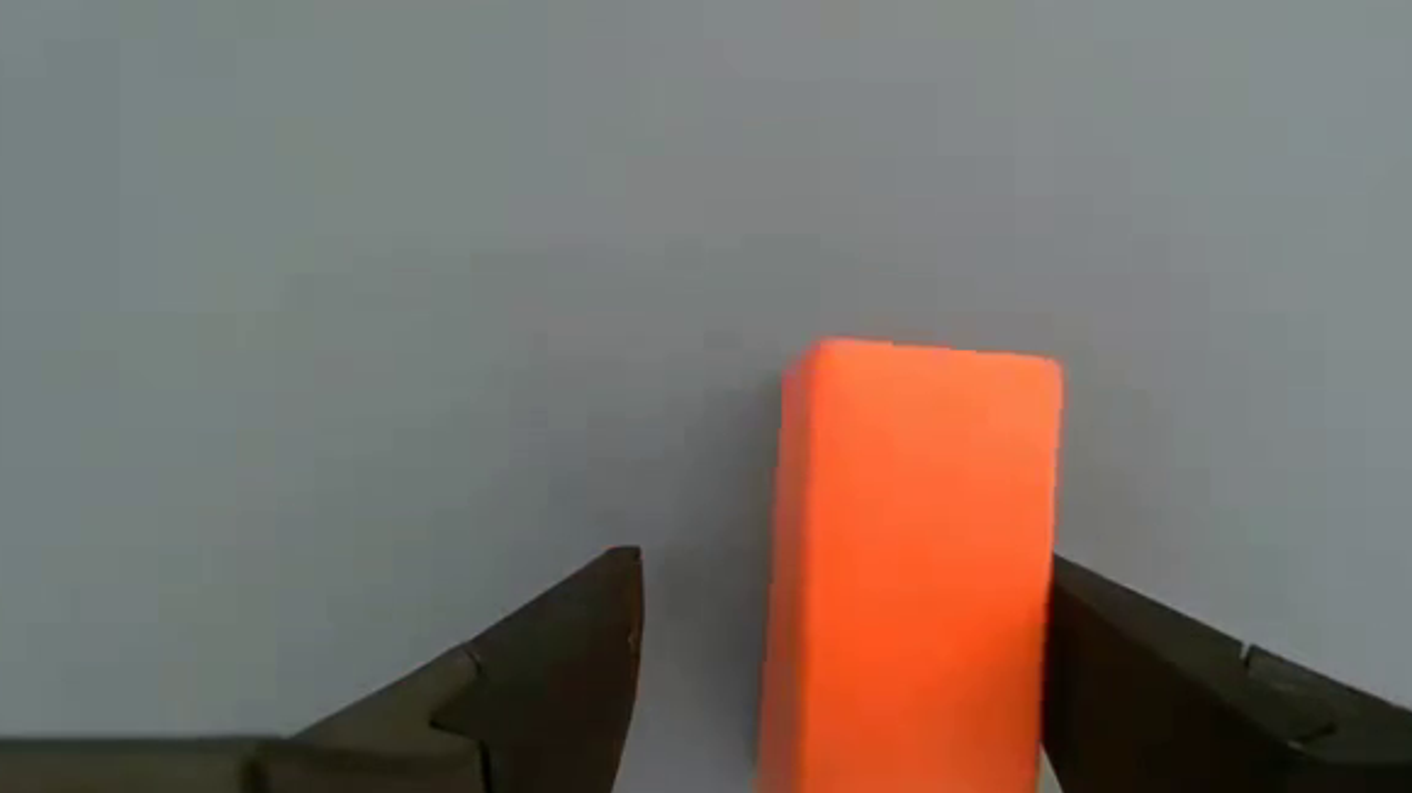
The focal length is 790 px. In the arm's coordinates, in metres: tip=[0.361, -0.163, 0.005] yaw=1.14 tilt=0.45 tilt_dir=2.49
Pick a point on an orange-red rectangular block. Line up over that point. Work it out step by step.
Orange-red rectangular block: pixel (916, 585)
Spot straight below the gripper: (820, 577)
Error right in the picture ≈ 0.006 m
Error up in the picture ≈ 0.001 m
Picture right, in the arm's axes = (cos(yaw), sin(yaw)) = (cos(1.14), sin(1.14)) = (0.418, 0.909)
Picture up, in the arm's axes = (-sin(yaw), cos(yaw)) = (-0.909, 0.418)
Move = error right · picture right + error up · picture up = 0.006 · (0.418, 0.909) + 0.001 · (-0.909, 0.418) = (0.002, 0.006) m
Target = tip + move = (0.361, -0.163) + (0.002, 0.006) = (0.363, -0.157) m
Distance to move = √(0.002² + 0.006²) = 0.006 m
Lined up before the move (within 0.02 m)? 0.006 < 0.02, so yes
